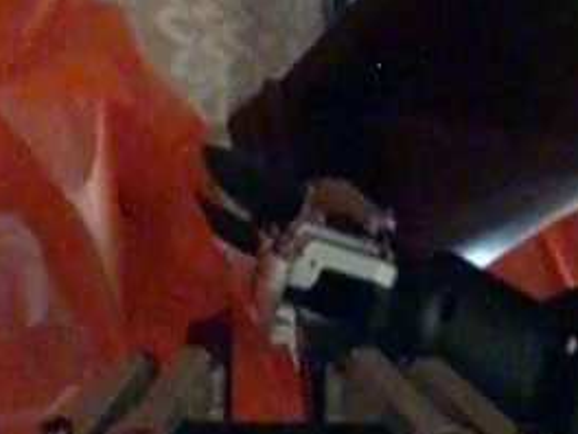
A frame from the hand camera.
> Can you tell how far the surface at 445,42 is from the camera? I need it in inches.
26.8 inches
> What distance is the surface at 377,112 from the camera at? I need it in inches.
28.8 inches
> Can you tell how much farther the camera is from the surface at 379,62 than from the surface at 546,270? I need it in inches.
5.9 inches
